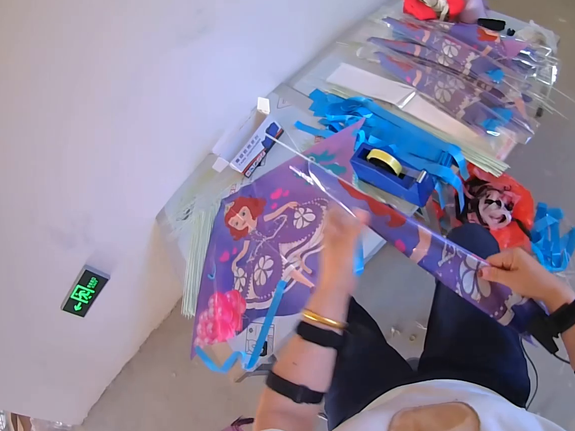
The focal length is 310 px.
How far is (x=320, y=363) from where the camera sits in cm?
39.5

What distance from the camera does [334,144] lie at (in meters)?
0.916

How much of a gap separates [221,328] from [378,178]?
61.8cm

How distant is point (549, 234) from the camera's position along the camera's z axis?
33.79 inches

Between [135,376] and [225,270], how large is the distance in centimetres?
154.6

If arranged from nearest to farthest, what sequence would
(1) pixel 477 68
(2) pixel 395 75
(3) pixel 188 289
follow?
1. (1) pixel 477 68
2. (2) pixel 395 75
3. (3) pixel 188 289

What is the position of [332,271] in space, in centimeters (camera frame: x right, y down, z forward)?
(6.4, 8.1, 43.7)

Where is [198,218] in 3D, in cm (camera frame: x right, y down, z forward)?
(-33.4, 1.5, 112.3)

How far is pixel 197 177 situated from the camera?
1.251 meters

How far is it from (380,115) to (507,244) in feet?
2.054

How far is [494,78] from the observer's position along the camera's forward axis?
2.233ft

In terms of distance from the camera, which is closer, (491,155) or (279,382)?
(279,382)

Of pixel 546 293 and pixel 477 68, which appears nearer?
pixel 546 293

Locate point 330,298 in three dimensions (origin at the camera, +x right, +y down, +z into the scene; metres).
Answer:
(0.058, 0.119, 0.429)

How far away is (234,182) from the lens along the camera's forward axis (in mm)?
1108

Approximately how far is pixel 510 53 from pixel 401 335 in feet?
3.497

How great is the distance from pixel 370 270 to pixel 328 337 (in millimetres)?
742

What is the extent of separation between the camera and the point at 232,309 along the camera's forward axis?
881mm

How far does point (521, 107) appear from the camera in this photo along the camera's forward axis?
63.9 cm

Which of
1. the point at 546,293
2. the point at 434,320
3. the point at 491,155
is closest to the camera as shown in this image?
the point at 546,293

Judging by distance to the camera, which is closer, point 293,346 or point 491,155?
point 293,346

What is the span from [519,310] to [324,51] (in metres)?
1.211

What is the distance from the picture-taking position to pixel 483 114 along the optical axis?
0.679m
